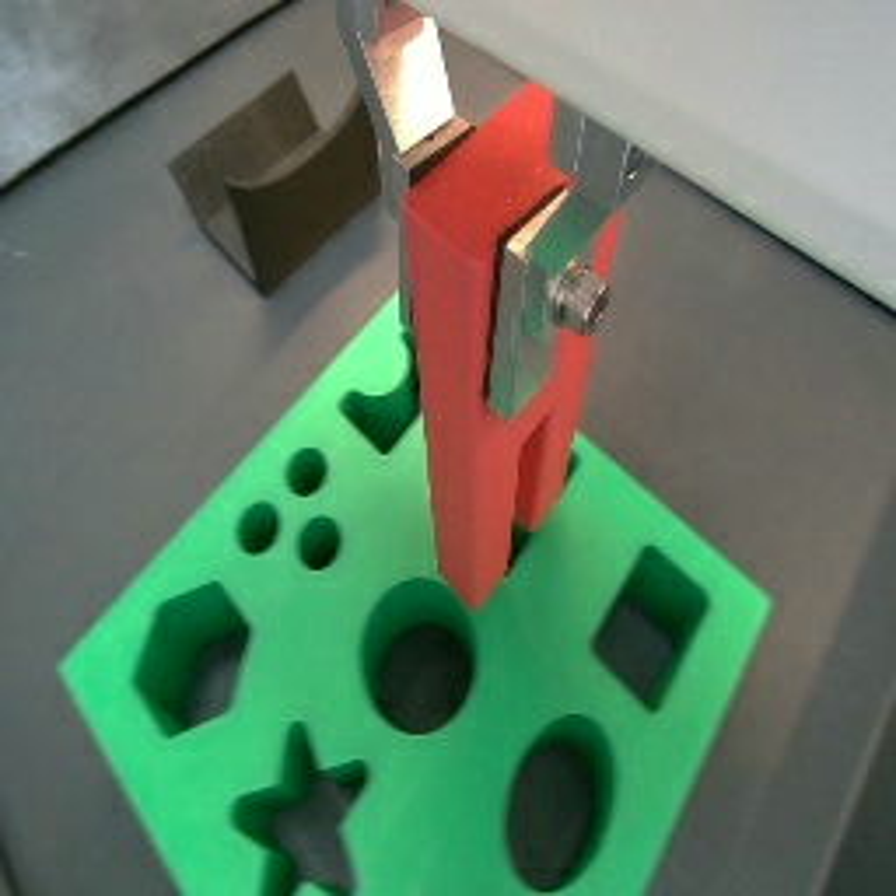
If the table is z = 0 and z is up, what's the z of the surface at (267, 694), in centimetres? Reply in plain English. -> The surface at (267, 694) is 4.9cm above the table.
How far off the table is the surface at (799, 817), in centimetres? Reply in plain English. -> Relative to the table, the height of the surface at (799, 817) is 0.0cm.
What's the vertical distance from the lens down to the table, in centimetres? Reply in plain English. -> The lens's height over the table is 28.7cm.
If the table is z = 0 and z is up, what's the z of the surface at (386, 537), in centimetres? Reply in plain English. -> Relative to the table, the height of the surface at (386, 537) is 4.9cm.
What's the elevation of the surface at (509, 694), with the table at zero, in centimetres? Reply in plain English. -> Relative to the table, the height of the surface at (509, 694) is 4.9cm.
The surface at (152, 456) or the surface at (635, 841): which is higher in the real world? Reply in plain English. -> The one that's higher is the surface at (635, 841).
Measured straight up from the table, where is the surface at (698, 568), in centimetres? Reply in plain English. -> The surface at (698, 568) is 4.9cm above the table.
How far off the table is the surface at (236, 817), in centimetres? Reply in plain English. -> The surface at (236, 817) is 4.5cm above the table.
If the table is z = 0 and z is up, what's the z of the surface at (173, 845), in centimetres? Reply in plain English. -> Relative to the table, the height of the surface at (173, 845) is 4.9cm.
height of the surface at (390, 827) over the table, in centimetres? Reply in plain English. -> Measured up from the table, the surface at (390, 827) is at 4.9cm.
